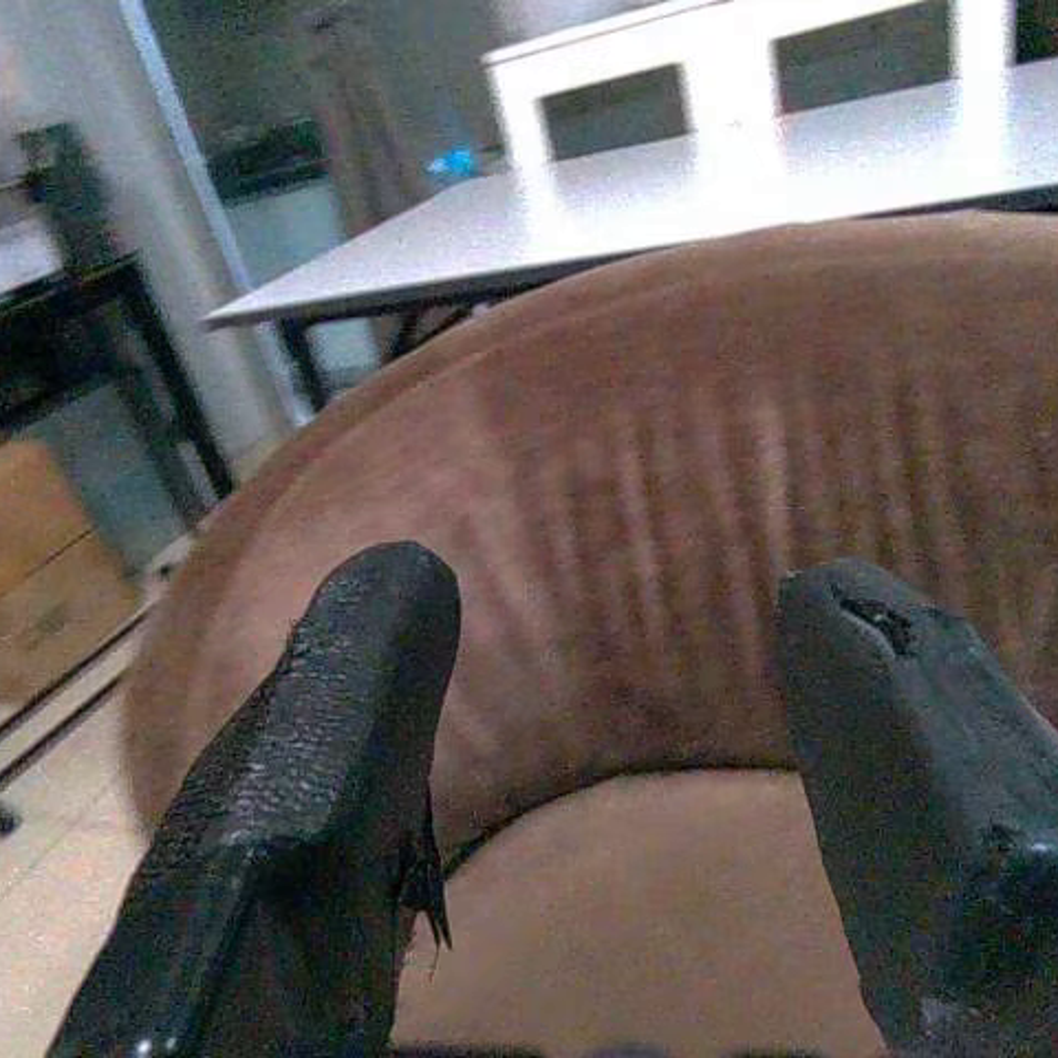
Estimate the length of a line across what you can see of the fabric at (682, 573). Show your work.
Physical size ~ 37.4 cm
Opposite edges: (635, 259), (711, 765)
Apparent size = sqrt((711 - 635)**2 + (765 - 259)**2) = 512 px
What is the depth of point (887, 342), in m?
0.568
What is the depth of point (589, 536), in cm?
62.7
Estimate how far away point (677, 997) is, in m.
0.517
